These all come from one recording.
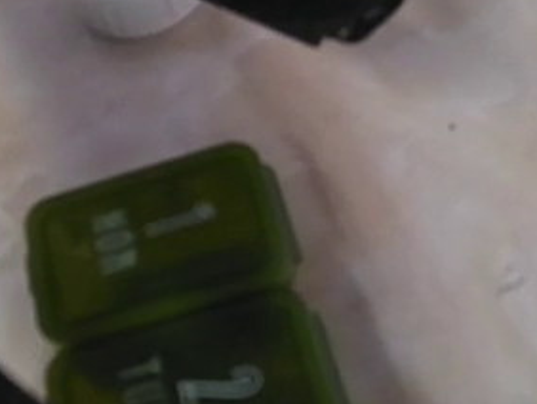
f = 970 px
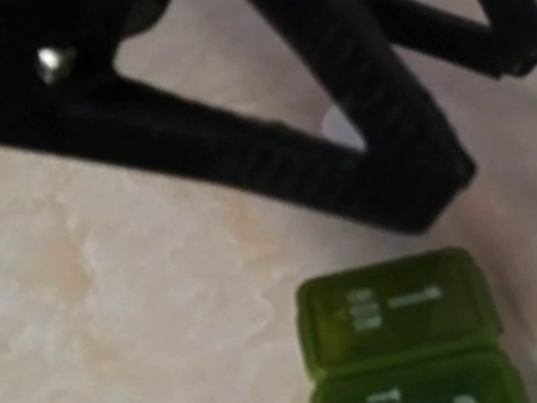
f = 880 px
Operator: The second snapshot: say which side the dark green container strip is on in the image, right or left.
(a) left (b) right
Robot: (b)
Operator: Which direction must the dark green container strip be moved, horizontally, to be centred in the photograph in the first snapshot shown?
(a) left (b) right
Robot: (b)
